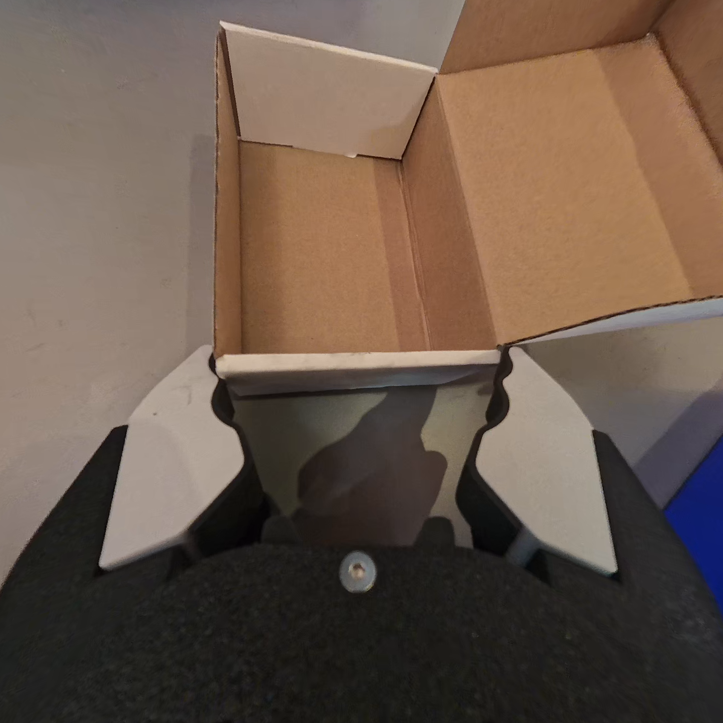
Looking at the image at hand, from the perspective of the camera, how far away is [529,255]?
0.128 meters

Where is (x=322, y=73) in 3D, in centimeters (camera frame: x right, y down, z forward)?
(-1.9, -14.1, 14.8)

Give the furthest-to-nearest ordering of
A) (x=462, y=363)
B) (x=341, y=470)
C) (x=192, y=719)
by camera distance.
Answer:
(x=341, y=470) > (x=462, y=363) > (x=192, y=719)

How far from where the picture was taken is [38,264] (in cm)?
13.8

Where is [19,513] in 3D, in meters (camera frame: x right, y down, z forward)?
(-0.127, 0.056, 0.113)

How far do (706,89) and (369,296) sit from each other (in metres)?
0.166

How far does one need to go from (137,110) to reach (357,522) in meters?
0.253

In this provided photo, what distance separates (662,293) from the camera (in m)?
0.120

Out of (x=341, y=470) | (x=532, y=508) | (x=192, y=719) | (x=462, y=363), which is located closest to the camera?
(x=192, y=719)

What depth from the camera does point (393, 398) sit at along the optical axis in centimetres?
16.1

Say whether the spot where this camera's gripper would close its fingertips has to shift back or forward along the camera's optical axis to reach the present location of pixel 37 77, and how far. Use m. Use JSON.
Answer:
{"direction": "forward", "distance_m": 0.020}

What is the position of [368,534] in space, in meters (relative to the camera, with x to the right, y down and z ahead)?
(0.003, 0.080, 0.139)

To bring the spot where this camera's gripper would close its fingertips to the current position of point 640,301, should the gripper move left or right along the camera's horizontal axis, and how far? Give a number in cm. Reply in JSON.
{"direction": "right", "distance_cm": 11.1}

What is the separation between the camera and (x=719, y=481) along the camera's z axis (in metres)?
0.171

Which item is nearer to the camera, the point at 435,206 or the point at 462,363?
the point at 462,363

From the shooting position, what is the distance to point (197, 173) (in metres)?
0.170

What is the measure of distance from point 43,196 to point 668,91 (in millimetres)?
296

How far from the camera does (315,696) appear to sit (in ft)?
0.124

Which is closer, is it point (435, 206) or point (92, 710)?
point (92, 710)

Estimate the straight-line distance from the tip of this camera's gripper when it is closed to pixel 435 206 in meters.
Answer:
0.084

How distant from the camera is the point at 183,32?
0.196m

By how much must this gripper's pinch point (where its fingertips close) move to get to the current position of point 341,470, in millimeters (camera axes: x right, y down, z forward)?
(-9, 62, 1)

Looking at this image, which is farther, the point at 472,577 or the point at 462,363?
the point at 462,363

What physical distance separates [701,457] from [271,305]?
28.6cm

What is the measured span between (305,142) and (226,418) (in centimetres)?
17.1

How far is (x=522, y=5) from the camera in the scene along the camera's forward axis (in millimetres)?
134

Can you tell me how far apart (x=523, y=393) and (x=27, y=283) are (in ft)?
0.681
